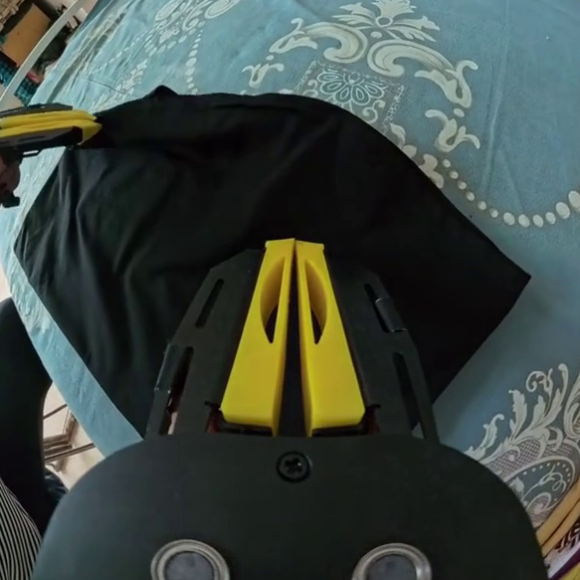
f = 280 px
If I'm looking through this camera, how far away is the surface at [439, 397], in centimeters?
Around 21.6cm
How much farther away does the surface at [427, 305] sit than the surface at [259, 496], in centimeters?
Around 16.6cm
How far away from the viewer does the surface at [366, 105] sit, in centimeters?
Around 26.1cm
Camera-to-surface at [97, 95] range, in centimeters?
Around 43.0cm
